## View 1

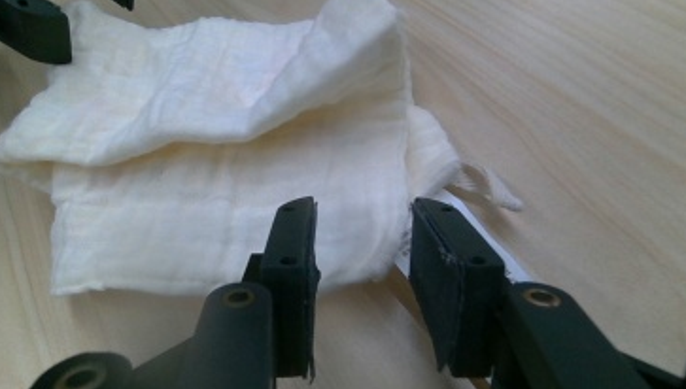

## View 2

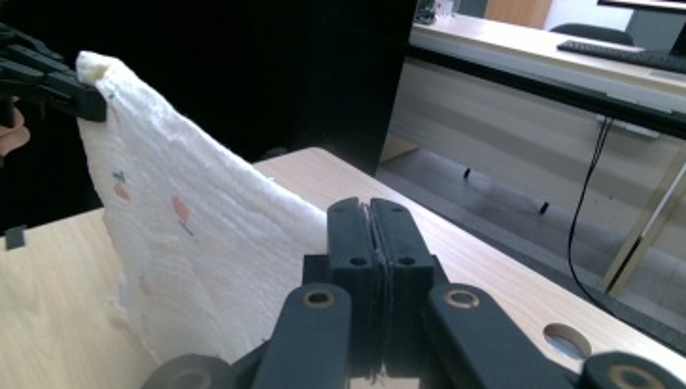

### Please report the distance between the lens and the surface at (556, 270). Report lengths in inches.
62.4 inches

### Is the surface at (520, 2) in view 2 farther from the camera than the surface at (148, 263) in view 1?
Yes

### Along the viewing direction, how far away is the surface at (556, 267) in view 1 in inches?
4.9 inches

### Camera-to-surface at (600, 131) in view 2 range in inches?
53.6 inches

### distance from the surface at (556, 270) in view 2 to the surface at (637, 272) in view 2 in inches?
12.7 inches

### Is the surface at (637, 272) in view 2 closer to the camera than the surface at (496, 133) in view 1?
No

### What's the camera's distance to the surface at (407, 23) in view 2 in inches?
53.5 inches

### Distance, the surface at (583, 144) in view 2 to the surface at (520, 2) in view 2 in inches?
47.8 inches

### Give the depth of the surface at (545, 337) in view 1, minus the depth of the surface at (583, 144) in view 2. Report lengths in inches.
-53.5 inches

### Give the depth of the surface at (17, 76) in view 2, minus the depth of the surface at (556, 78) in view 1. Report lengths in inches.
4.3 inches

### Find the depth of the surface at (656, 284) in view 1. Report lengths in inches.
4.6 inches

